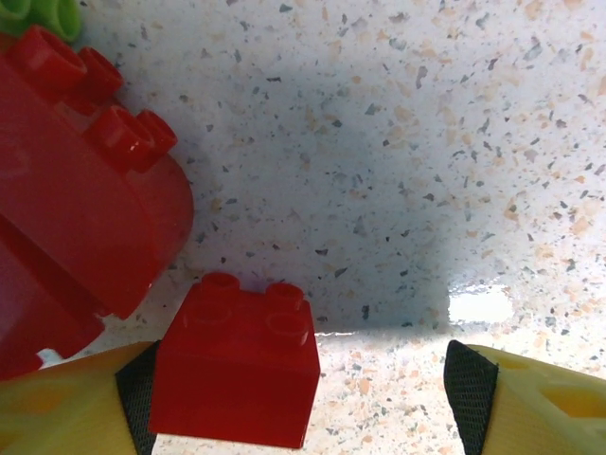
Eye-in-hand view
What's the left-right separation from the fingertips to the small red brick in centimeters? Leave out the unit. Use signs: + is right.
-1.4
